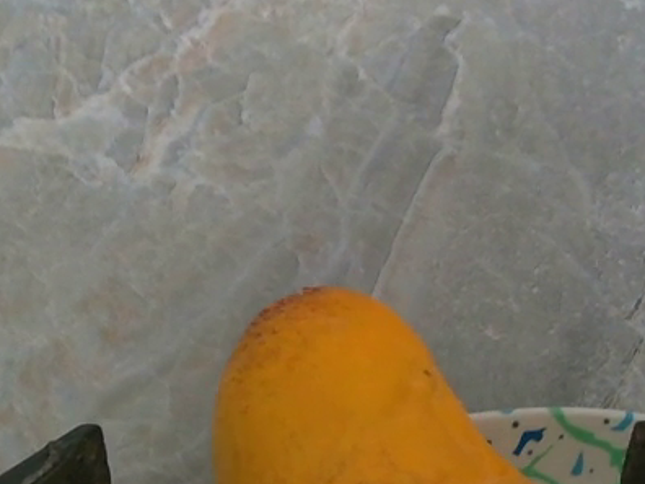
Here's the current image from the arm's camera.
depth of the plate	12.6 cm
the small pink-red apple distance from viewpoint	no small pink-red apple in view
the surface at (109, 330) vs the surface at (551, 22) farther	the surface at (551, 22)
